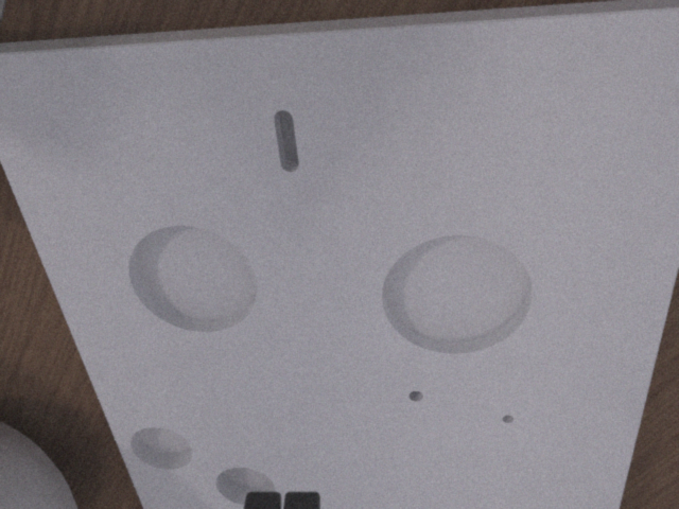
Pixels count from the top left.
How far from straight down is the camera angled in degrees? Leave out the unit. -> 34
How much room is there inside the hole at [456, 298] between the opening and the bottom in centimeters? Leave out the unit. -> 0.6
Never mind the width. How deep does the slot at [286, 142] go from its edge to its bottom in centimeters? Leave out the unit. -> 0.7
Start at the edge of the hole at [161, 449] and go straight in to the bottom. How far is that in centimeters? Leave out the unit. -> 0.8
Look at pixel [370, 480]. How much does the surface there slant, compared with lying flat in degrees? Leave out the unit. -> 0
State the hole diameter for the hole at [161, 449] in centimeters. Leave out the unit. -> 2.5
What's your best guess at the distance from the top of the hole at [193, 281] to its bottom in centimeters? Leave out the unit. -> 0.7
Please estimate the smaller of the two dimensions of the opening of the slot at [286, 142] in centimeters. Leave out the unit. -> 0.5
